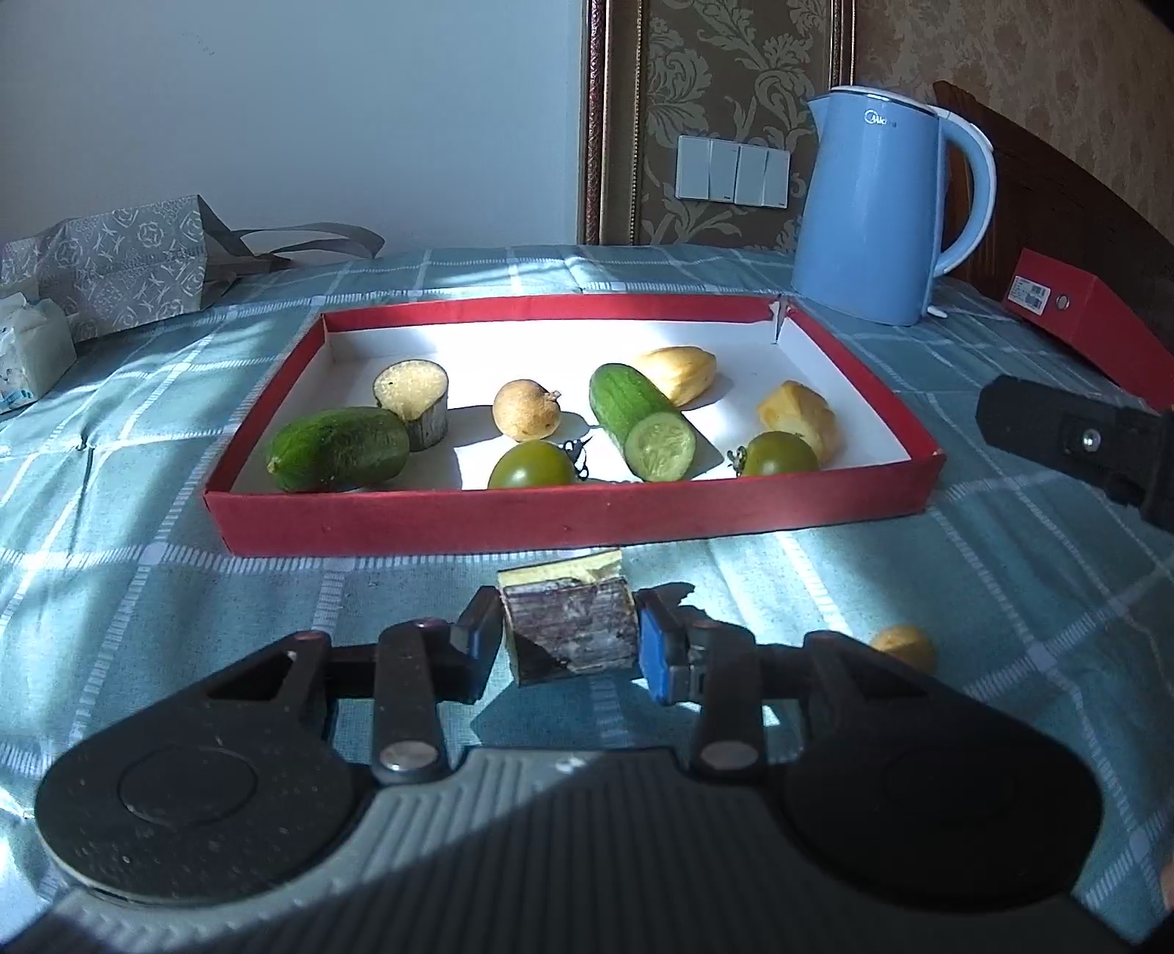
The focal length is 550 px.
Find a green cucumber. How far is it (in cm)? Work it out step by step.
Pixel: (654, 439)
Edges: (615, 444), (668, 399)
Size in pixels = √((668 − 615)² + (444 − 399)²) = 70 px
True size ≈ 3.1 cm
Depth = focal length × true size / size in pixels = 550 × 3.1 / 70 = 24.4 cm
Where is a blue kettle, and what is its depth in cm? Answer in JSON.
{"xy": [870, 256], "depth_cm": 43.9}
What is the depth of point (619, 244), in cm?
69.0
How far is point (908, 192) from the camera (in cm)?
40.0
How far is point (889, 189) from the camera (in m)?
0.404
